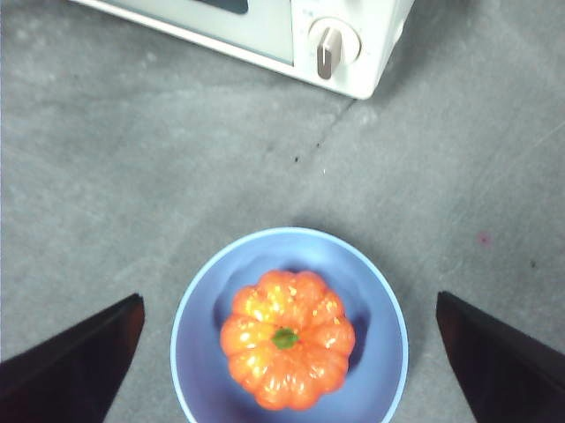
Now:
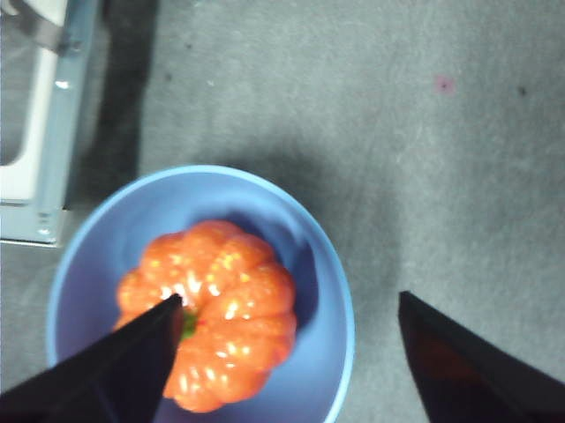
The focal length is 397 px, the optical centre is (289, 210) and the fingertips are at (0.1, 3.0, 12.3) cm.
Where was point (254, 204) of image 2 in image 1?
[337, 270]
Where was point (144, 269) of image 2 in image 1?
[267, 289]
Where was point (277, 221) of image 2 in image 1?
[350, 289]
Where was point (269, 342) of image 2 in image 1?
[338, 372]
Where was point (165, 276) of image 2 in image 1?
[283, 300]
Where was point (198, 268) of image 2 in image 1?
[307, 303]
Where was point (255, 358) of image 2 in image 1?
[327, 380]
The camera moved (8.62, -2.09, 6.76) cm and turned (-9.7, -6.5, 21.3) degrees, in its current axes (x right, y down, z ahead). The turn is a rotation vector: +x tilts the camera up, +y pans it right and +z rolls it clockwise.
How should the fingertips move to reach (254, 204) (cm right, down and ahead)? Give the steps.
In image 1: (337, 270)
Lens distortion: small
Without the rotation = (337, 270) rotated by (9.7, 6.5, -21.3) degrees = (389, 174)
Parallax in x = 389 - 254 = 135 px
Pixels from centre = 389 - 289 = 100 px
Depth = (focal length × move right - pixels from centre × move ahead) / parallax = (397 × 8.62 - 100 × 6.76) / 135 = (3422.14 - 676) / 135 = 2746.14 / 135 = 20.3 cm
Right of the camera = (x - centre x) × depth / focal length = (254 - 289) × 20.3 / 397 = -1.8 cm
Down from the camera = (y - centre y) × depth / focal length = (204 - 210) × 20.3 / 397 = -0.3 cm
Offset = (right, down, depth) - fingertips = (-1.8, -0.3, 20.3) - (0.1, 3.0, 12.3) = (-1.9, -3.3, 8.0) cm
Between the fingers? no
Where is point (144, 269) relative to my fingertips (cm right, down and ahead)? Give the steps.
In image 1: (267, 289)
Lens distortion: small
Without the rotation = (267, 289) rotated by (9.7, 6.5, -21.3) degrees = (329, 217)
Parallax in x = 329 - 144 = 185 px
Pixels from centre = 329 - 289 = 40 px
Depth = (focal length × move right - pixels from centre × move ahead) / parallax = (397 × 8.62 - 40 × 6.76) / 185 = (3422.14 - 270.4) / 185 = 3151.74 / 185 = 17.0 cm
Right of the camera = (x - centre x) × depth / focal length = (144 - 289) × 17.0 / 397 = -6.2 cm
Down from the camera = (y - centre y) × depth / focal length = (269 - 210) × 17.0 / 397 = 2.5 cm
Offset = (right, down, depth) - fingertips = (-6.2, 2.5, 17.0) - (0.1, 3.0, 12.3) = (-6.3, -0.5, 4.7) cm
Between the fingers? no
